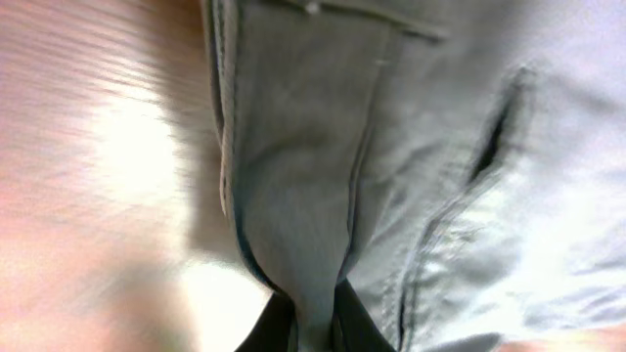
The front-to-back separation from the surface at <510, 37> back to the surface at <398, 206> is 3.3cm.
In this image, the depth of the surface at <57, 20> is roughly 8.6cm.
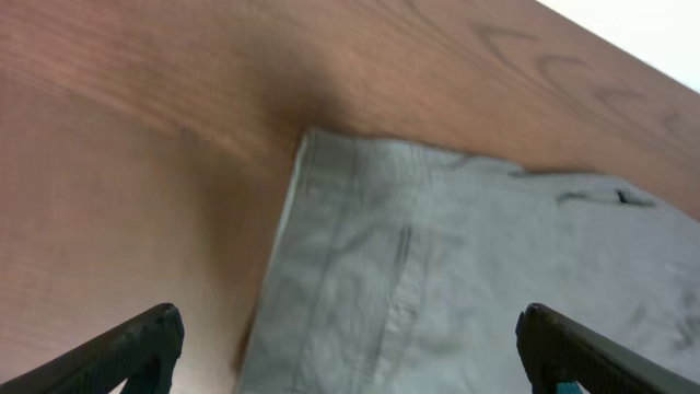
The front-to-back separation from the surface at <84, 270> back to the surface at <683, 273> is 21.2cm.
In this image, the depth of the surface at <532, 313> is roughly 8.9cm.
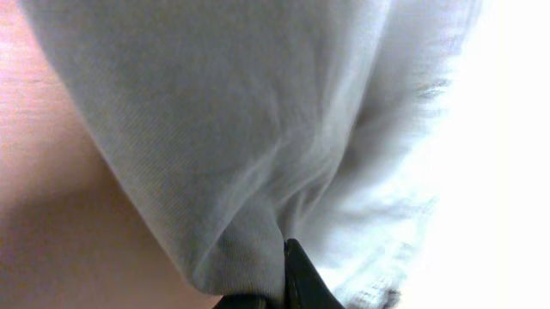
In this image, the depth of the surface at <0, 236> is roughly 7.8cm.
